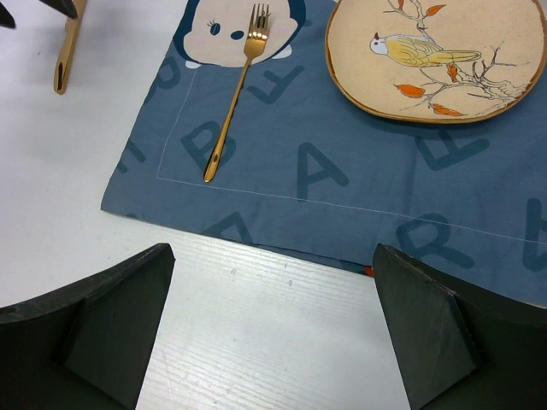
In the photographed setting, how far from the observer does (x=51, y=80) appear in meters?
0.421

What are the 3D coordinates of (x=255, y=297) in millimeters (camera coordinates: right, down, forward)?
(-13, 82, 294)

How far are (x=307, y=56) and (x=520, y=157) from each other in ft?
0.735

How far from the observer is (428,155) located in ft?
0.994

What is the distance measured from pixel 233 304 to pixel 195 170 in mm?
138

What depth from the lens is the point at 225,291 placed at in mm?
300

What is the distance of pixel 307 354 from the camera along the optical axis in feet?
0.895

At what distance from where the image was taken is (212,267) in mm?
309

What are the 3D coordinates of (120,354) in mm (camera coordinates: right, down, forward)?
(-45, 45, 100)

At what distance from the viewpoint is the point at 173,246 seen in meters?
0.323

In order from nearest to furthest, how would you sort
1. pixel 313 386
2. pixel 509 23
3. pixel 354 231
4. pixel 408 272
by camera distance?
1. pixel 408 272
2. pixel 313 386
3. pixel 354 231
4. pixel 509 23

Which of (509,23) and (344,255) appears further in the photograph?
(509,23)

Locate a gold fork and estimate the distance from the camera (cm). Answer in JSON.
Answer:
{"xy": [256, 39], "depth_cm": 37.6}

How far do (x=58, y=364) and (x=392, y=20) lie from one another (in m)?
0.394

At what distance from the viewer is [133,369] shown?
0.109 m

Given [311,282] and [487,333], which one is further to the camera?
[311,282]

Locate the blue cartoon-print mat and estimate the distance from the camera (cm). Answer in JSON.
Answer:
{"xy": [342, 179], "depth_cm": 31.0}

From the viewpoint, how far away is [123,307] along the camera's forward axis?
102mm

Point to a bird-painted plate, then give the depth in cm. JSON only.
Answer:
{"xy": [427, 60], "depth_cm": 32.5}

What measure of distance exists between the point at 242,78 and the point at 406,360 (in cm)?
32.4
